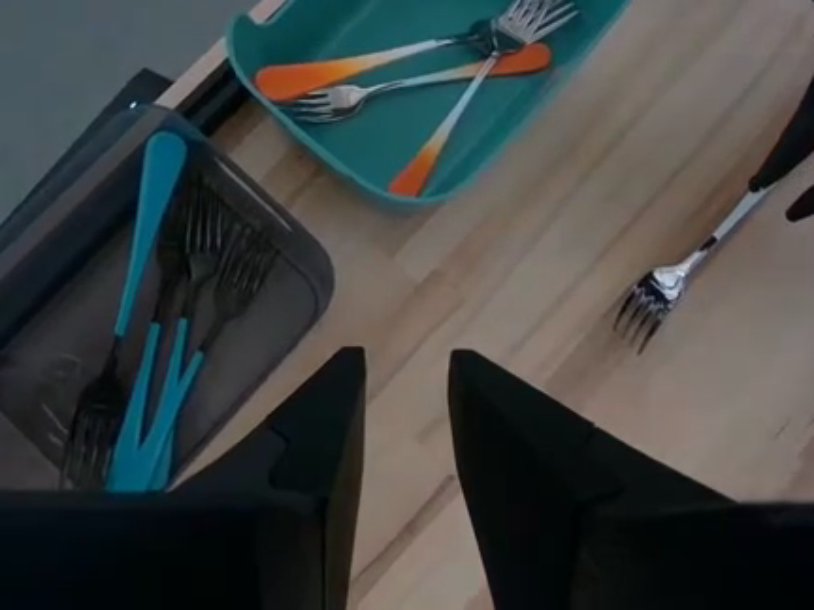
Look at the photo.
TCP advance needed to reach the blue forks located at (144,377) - 20.1 cm
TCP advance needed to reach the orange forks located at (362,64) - 26.7 cm
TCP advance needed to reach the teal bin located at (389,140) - 28.0 cm
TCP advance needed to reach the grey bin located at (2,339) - 21.1 cm
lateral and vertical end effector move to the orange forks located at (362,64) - 1.1 cm to the left / 5.1 cm up
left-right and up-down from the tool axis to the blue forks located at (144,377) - 13.2 cm to the left / 11.2 cm down
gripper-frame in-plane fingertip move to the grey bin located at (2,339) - 21.3 cm to the left / 9.4 cm down
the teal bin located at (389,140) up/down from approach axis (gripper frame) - 0.7 cm up
